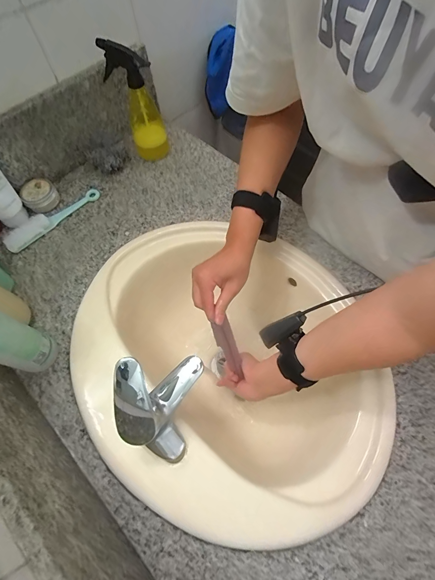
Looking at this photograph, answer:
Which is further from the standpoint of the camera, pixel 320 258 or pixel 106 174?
pixel 106 174

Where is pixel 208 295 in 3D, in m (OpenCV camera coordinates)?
(-0.012, 0.008, 0.412)

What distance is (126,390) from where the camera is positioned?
0.39 metres

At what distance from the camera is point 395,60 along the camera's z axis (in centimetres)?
21.3

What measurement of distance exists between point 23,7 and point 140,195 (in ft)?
1.07

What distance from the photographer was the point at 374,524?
369 millimetres

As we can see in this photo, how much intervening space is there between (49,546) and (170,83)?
2.824 feet

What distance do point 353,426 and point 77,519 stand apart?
0.37 meters

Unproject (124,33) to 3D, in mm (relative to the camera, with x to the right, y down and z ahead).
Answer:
(-186, -509, 574)

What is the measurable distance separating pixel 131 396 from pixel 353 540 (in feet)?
1.10

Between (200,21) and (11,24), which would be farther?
(200,21)

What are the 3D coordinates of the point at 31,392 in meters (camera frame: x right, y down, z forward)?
(-0.292, 0.162, 0.454)

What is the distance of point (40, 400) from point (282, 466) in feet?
1.27

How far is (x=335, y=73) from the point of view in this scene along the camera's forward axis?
0.27 metres

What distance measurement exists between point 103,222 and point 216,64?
1.577 feet

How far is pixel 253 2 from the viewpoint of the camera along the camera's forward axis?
262 millimetres

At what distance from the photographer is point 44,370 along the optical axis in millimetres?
463

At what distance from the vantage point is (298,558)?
0.36 m

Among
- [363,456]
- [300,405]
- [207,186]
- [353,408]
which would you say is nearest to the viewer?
[363,456]

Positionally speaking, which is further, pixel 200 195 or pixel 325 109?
pixel 200 195

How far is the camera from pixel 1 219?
55.5cm

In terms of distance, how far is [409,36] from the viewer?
0.20 meters

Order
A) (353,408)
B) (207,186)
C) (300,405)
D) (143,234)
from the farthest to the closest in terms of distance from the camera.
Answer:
(207,186) > (143,234) > (300,405) > (353,408)
